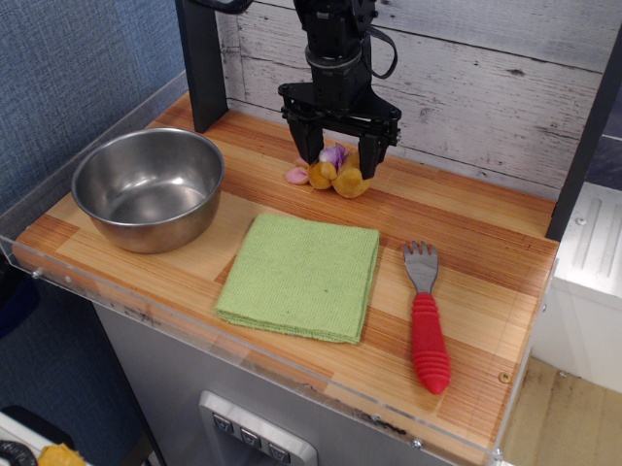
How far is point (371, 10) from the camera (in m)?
0.408
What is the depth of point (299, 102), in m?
0.474
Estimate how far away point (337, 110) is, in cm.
44.6
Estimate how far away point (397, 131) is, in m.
0.452
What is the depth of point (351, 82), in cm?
43.0
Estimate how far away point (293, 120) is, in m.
0.473
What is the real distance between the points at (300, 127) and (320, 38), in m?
0.089
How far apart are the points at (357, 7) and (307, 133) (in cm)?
12.7
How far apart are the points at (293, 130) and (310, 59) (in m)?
0.079
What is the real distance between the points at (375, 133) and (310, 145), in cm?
6.9
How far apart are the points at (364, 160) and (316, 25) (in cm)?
11.7
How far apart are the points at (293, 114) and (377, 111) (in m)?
0.070
